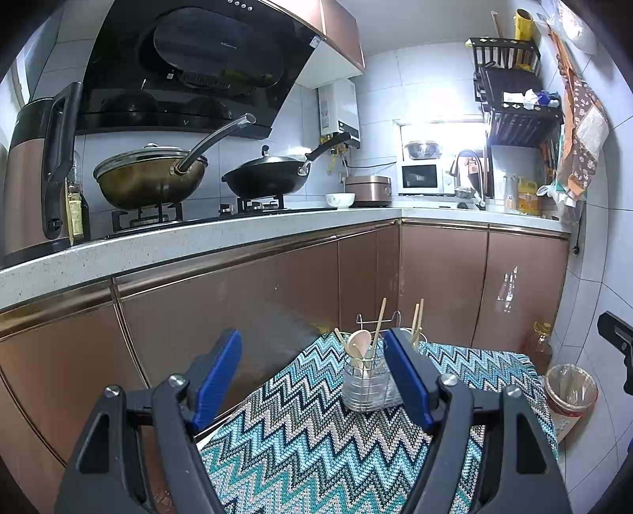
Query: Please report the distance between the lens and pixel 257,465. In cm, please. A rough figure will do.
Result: 26
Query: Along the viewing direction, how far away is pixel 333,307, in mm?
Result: 703
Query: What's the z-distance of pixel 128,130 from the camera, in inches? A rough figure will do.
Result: 23
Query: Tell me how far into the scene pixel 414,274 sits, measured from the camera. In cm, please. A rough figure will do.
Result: 115
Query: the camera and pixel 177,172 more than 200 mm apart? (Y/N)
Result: Y
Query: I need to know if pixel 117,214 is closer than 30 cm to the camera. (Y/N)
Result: N
